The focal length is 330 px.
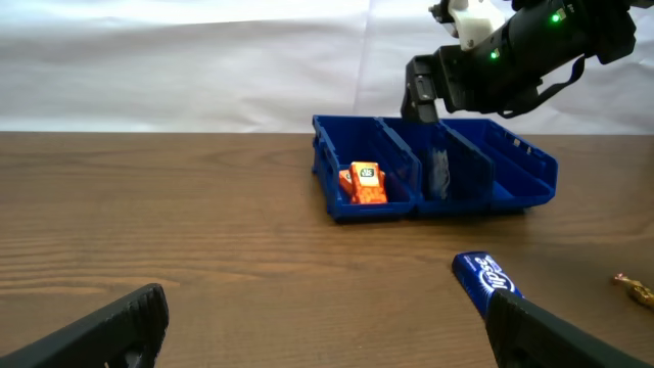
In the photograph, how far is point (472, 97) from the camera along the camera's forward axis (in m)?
0.319

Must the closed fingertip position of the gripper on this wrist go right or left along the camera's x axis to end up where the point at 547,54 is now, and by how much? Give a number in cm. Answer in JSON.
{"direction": "right", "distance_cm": 17.3}

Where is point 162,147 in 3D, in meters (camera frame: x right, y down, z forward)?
(-0.254, -0.060, 0.533)

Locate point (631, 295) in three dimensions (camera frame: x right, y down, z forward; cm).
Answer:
(32.6, 11.6, 34.4)

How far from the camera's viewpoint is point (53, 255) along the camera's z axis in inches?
12.72

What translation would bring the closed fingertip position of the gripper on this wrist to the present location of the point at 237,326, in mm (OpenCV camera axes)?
(-69, 82, 179)

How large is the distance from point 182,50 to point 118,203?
0.868 feet

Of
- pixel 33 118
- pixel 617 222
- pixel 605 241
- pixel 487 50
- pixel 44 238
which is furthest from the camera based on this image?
pixel 33 118

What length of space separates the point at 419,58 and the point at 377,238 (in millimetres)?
201

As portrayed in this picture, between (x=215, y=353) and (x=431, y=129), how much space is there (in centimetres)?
42.5

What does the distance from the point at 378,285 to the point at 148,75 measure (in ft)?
1.568

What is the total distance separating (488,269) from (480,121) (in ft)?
0.970

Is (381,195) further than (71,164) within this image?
No

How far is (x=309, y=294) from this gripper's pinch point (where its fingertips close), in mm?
224

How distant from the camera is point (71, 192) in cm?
41.0

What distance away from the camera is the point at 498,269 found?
0.325 meters

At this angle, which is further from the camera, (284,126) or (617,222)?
(284,126)

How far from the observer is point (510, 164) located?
0.487 meters

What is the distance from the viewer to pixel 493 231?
1.378ft

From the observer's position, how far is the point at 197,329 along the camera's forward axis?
10.61 inches

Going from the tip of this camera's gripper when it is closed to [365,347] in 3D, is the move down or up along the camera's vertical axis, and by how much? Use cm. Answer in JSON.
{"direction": "down", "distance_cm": 9.7}

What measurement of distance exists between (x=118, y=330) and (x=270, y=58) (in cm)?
52.9

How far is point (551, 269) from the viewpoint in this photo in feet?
1.211

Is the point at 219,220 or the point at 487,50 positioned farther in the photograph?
the point at 219,220

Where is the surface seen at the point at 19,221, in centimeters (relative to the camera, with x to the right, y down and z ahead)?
(-32.8, 4.0, 35.9)

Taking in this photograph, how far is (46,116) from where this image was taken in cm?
53.8

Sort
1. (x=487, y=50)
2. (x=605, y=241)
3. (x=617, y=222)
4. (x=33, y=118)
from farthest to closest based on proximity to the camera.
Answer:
1. (x=33, y=118)
2. (x=617, y=222)
3. (x=605, y=241)
4. (x=487, y=50)
